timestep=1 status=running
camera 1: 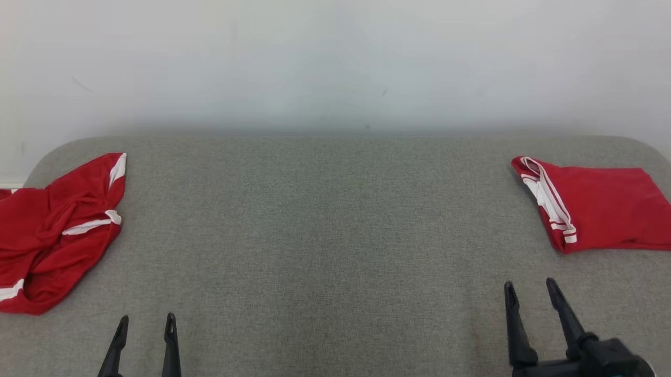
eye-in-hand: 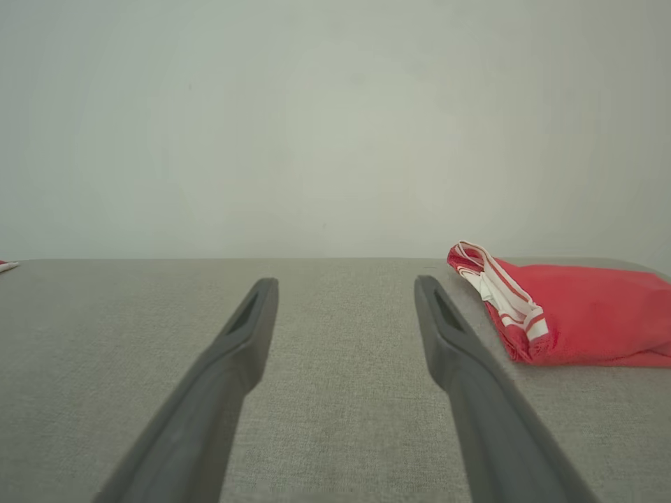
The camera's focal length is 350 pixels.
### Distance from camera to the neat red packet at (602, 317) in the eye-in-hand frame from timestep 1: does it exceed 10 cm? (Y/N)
Y

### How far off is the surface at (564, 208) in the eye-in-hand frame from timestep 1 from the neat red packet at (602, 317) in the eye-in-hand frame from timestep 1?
36.1 cm

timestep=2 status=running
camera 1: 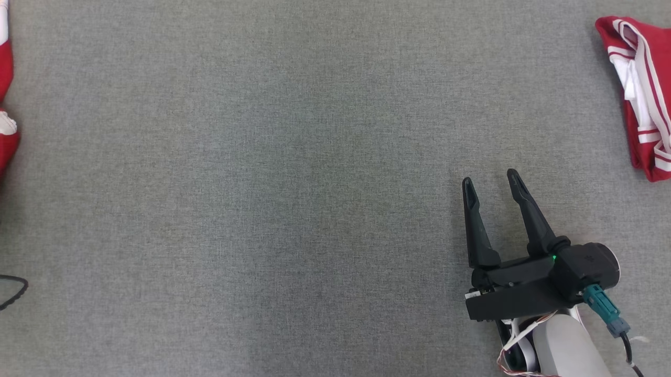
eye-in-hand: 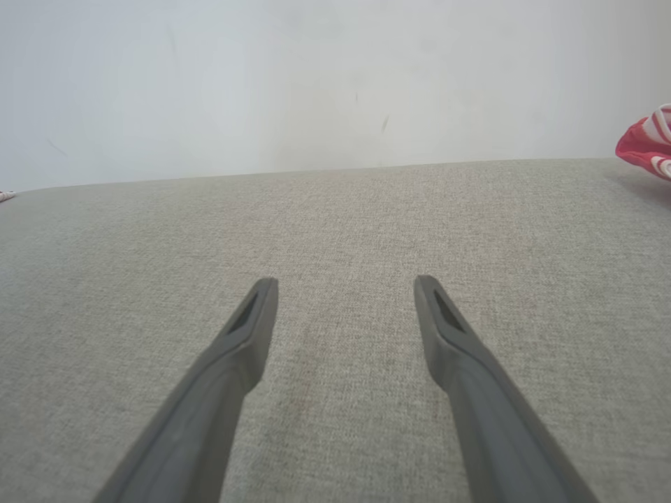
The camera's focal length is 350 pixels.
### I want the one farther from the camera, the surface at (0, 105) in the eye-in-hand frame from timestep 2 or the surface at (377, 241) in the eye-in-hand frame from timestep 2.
the surface at (0, 105) in the eye-in-hand frame from timestep 2

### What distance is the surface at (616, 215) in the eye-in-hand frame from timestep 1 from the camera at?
53.3 cm

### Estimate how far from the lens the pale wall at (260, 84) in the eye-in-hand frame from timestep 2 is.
46.3 cm

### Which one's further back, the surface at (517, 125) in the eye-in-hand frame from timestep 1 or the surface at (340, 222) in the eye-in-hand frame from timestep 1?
the surface at (340, 222) in the eye-in-hand frame from timestep 1

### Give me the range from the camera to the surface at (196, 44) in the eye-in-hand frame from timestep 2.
46.1 cm

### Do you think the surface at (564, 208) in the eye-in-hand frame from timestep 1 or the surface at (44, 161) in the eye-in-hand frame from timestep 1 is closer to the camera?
the surface at (564, 208) in the eye-in-hand frame from timestep 1

